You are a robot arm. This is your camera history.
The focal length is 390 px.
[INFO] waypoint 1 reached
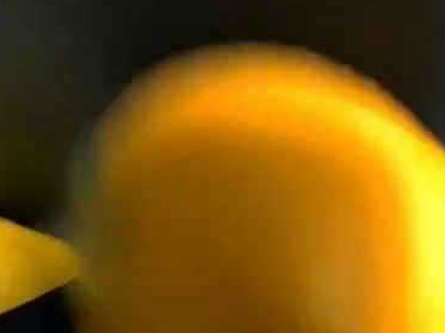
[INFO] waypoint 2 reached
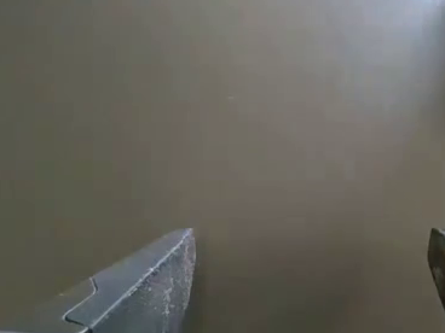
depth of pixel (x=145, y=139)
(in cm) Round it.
About 14cm
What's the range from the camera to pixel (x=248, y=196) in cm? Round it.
About 13cm
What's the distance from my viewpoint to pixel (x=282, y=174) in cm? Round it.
About 13cm
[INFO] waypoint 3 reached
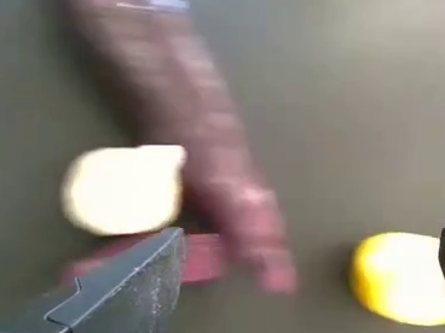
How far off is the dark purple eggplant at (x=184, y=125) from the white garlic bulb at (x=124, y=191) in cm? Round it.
About 3cm
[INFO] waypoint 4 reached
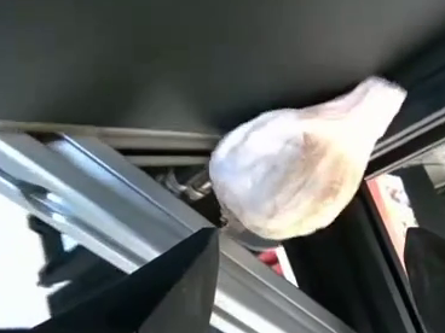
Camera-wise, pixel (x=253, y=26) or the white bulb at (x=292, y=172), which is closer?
Pixel (x=253, y=26)
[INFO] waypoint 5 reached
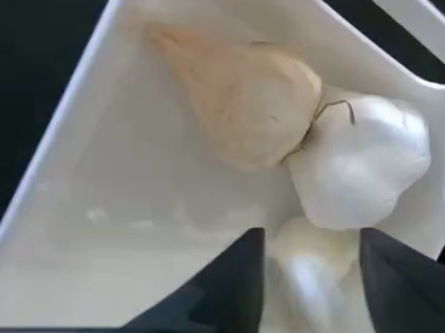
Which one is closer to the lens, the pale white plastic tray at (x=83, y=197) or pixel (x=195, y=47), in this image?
Pixel (x=195, y=47)
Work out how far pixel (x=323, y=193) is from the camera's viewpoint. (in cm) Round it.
About 14cm
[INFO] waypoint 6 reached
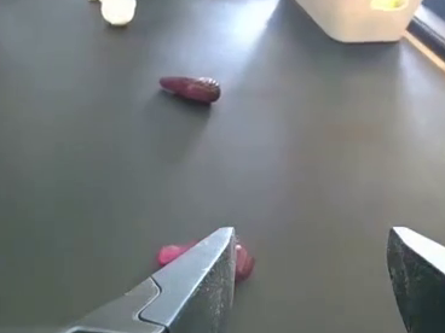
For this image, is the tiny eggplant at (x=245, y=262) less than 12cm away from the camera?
Nope
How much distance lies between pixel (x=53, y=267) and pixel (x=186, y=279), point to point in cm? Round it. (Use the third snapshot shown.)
About 5cm
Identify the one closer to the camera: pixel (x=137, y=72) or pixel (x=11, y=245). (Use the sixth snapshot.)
Pixel (x=11, y=245)
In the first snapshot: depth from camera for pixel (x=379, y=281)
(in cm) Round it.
About 6cm
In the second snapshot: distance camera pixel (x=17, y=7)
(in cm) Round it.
About 16cm
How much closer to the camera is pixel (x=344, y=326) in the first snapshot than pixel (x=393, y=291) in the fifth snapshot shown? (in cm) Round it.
2cm
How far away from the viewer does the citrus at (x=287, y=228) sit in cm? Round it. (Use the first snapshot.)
About 6cm
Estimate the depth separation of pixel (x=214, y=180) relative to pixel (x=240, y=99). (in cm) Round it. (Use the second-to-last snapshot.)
About 4cm
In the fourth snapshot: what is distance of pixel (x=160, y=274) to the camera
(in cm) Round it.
About 8cm
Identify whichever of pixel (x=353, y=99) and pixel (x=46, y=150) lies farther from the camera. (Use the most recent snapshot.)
Pixel (x=353, y=99)
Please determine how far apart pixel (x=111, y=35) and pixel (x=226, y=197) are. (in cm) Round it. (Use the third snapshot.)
About 7cm
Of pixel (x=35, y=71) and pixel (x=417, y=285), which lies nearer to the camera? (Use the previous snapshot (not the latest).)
Pixel (x=417, y=285)
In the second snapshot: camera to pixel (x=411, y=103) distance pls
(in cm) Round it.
About 14cm
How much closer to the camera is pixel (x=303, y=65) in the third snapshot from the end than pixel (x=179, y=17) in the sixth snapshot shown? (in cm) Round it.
42cm
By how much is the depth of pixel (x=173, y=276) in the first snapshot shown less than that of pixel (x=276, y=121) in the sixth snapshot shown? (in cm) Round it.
32cm
